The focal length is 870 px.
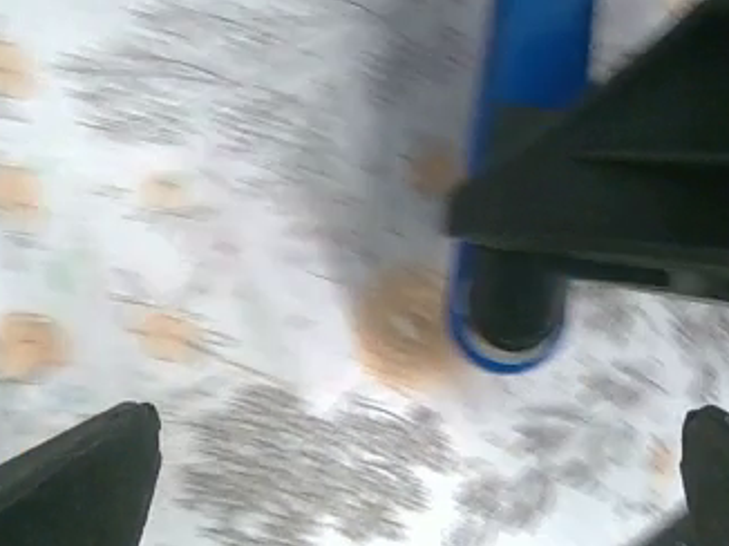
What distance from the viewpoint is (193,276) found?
261mm

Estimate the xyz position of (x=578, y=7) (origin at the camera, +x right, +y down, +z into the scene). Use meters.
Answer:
(0.057, -0.071, 0.232)

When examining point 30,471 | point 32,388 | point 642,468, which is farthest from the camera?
point 642,468

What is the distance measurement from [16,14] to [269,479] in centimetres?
15.0

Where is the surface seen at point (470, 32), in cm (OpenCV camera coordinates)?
(3.8, -8.4, 30.9)

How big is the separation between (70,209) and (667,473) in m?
0.225

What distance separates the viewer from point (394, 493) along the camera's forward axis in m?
0.274

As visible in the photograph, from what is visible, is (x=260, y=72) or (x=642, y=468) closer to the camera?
(x=260, y=72)

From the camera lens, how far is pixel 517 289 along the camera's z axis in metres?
0.232

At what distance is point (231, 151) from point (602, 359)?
0.149 meters

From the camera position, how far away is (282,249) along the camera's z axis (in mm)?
273

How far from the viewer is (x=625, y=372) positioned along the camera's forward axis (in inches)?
12.32

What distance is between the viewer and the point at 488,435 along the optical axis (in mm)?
289

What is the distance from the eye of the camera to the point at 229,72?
0.901 ft

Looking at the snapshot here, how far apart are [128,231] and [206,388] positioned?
0.165ft

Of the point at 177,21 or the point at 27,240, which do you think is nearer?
the point at 27,240

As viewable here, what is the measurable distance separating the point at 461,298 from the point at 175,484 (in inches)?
3.83

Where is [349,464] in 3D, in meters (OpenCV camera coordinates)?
(-0.004, 0.060, 0.270)

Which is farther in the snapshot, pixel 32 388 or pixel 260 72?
pixel 260 72

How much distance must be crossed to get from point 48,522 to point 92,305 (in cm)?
14.5

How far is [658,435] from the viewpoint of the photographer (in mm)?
315

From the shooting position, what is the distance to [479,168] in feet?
0.723

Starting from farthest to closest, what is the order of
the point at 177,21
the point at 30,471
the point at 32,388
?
the point at 177,21 > the point at 32,388 > the point at 30,471
